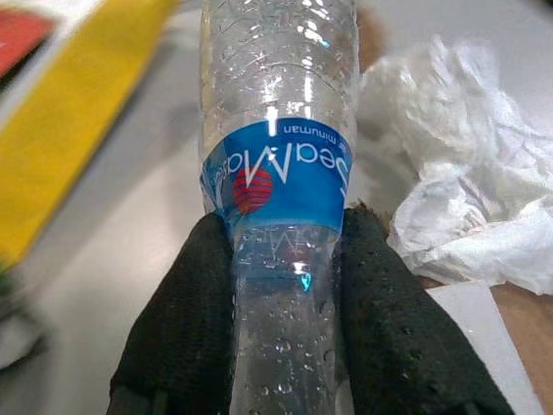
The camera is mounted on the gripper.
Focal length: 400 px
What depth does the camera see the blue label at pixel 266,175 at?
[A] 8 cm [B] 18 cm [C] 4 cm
[A]
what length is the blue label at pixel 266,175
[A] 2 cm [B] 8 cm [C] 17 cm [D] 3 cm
[D]
